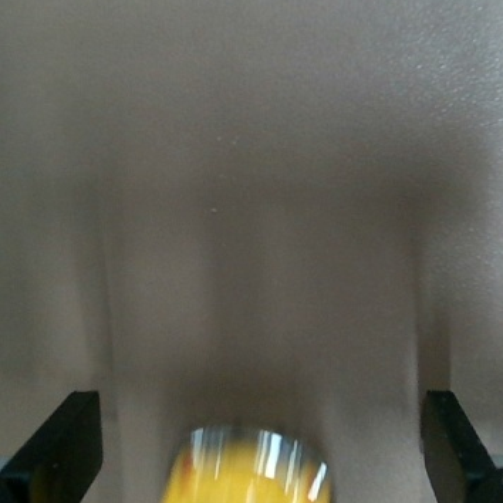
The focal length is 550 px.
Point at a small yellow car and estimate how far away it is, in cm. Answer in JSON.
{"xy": [235, 478], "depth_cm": 14.2}
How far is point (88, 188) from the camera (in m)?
0.150
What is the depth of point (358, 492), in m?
0.150
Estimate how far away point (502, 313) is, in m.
0.139
